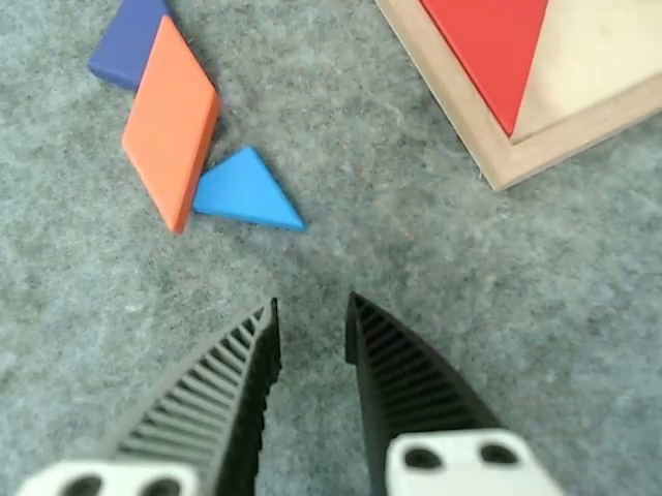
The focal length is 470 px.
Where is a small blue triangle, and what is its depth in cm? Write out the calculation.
Position in the image: (240, 190)
Opposite edges: (248, 221), (259, 159)
Apparent size = √((259 − 248)² + (221 − 159)²) = 63 px
Physical size ≈ 2.1 cm
Distance from the camera = focal length × physical size / apparent size = 470 × 2.1 / 63 = 15.7 cm
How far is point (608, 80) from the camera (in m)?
0.162
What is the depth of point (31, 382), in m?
0.148
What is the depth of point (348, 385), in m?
0.144
